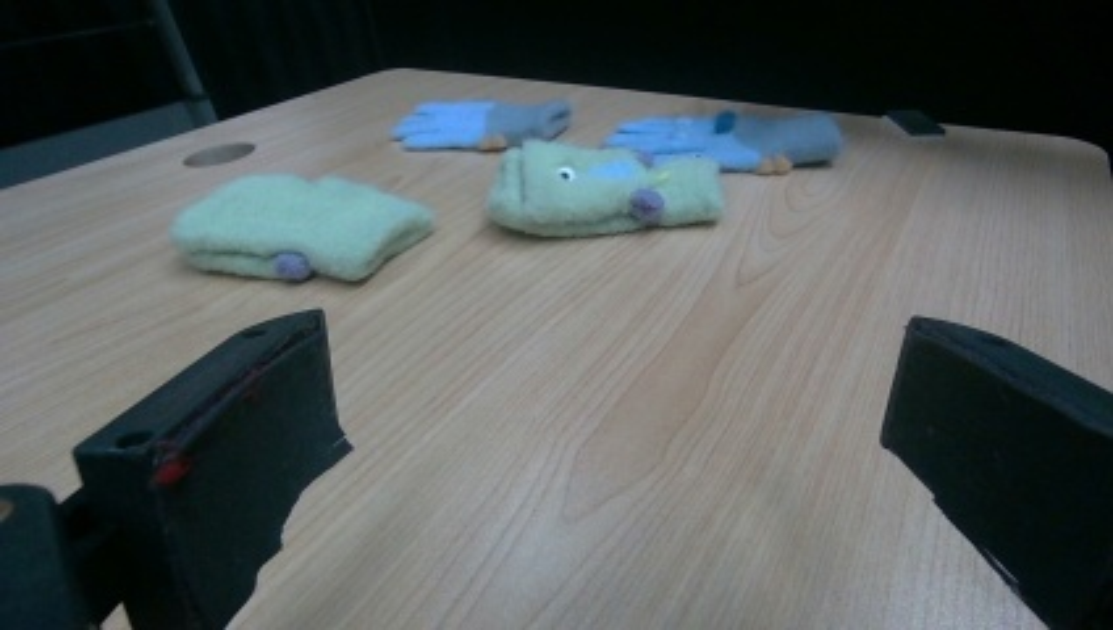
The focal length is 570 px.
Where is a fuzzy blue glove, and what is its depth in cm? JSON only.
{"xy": [759, 145], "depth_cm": 32.5}
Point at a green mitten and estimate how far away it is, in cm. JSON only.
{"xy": [570, 190], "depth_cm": 27.0}
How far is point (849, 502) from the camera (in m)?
0.148
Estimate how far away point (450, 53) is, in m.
0.706
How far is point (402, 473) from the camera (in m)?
0.165
